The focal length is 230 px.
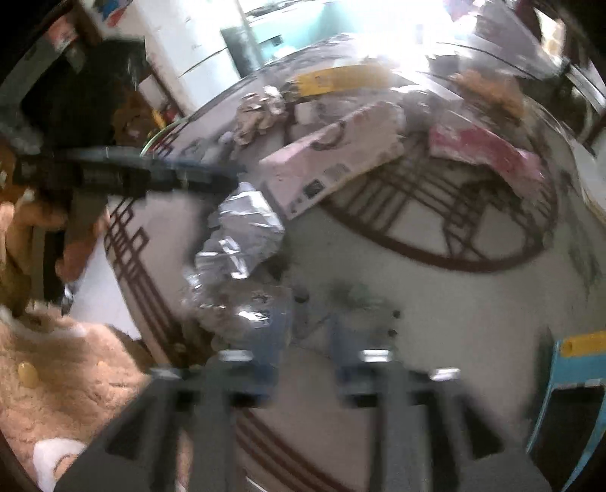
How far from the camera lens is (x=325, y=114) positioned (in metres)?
0.272

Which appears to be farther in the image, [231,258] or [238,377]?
[231,258]

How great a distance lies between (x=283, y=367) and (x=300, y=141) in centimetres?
22.5

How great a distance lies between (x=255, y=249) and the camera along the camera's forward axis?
19.2 cm

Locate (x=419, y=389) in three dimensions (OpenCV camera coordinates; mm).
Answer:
(39, 45, 62)

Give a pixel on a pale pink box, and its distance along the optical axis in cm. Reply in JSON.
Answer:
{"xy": [333, 159], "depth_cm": 22.3}

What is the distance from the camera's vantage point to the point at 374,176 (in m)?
0.240

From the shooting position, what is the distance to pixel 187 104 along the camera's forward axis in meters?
1.417

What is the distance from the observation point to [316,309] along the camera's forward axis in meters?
0.197

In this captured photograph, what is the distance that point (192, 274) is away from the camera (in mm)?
235

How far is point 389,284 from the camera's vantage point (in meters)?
0.193

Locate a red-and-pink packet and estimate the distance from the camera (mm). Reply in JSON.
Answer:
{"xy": [488, 151], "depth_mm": 186}

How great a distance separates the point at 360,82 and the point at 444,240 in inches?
8.76

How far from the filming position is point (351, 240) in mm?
216

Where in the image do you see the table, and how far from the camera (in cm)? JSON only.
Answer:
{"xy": [416, 302], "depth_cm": 18.2}

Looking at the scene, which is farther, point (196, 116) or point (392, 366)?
point (196, 116)

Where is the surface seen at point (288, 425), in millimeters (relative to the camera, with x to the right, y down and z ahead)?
(-13, 147, 161)

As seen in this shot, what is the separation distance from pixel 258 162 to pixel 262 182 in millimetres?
40

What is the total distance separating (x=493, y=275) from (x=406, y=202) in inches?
4.68

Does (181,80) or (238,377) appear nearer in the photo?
(238,377)
